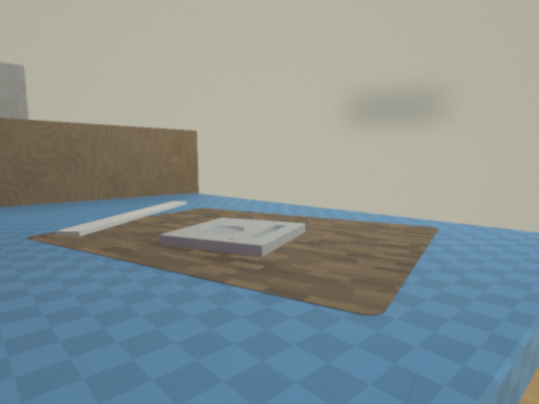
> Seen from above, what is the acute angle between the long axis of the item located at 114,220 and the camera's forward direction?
9°.
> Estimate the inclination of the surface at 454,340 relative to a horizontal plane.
0°.
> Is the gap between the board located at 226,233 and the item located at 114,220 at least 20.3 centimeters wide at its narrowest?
No.
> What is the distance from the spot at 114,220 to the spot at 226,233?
18.4 centimeters.
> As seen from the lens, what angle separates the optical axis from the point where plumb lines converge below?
83°.
